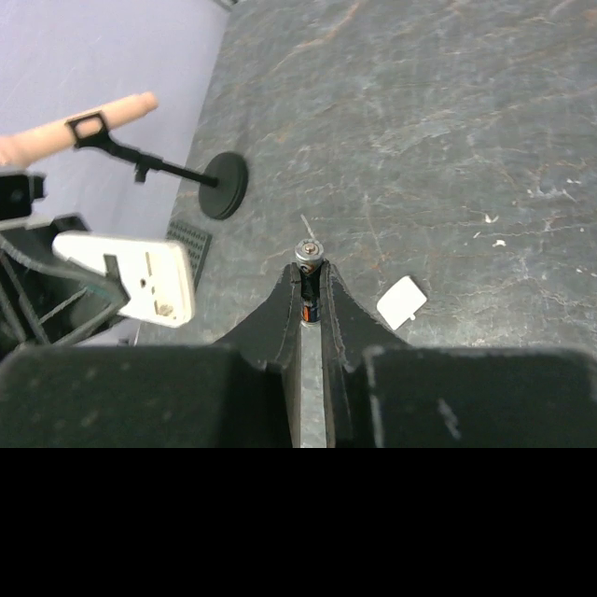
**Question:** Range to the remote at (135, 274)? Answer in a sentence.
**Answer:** The depth is 0.267m.

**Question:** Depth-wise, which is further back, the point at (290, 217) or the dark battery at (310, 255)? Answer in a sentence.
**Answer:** The point at (290, 217) lies farther out.

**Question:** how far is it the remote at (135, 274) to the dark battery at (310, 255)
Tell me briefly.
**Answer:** Around 0.173m.

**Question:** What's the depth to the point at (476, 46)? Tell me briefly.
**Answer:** Roughly 0.412m from the viewpoint.

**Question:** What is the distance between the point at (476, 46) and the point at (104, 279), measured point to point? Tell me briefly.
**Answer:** roughly 0.411m

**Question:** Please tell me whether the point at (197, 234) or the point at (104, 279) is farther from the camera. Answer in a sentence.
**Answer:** The point at (197, 234) is further.

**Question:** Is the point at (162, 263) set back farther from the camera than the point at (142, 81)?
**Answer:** Nope

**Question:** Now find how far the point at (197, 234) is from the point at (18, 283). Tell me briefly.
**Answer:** About 0.393m.

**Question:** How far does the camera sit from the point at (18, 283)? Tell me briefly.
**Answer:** Depth: 0.302m.

